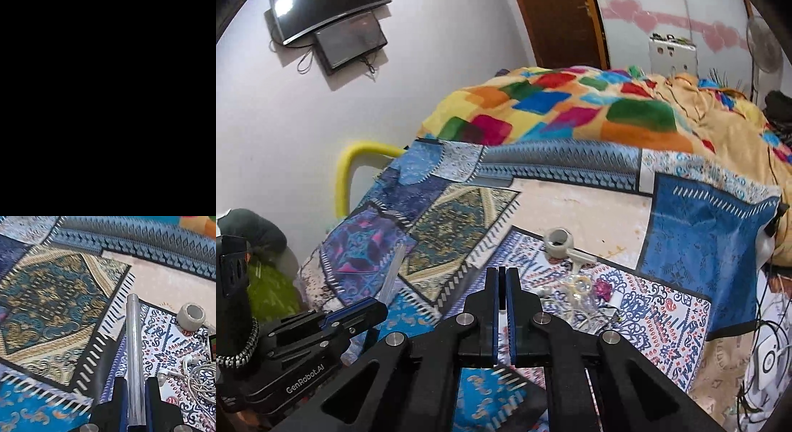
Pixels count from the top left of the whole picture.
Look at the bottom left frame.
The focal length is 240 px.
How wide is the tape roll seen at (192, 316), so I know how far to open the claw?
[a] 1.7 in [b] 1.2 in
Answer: a
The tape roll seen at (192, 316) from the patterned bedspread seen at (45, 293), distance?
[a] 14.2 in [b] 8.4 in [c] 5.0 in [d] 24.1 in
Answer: b
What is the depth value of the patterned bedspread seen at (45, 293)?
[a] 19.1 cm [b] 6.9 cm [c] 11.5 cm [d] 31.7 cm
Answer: d
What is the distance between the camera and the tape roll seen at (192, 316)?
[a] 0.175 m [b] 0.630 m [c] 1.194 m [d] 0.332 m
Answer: d
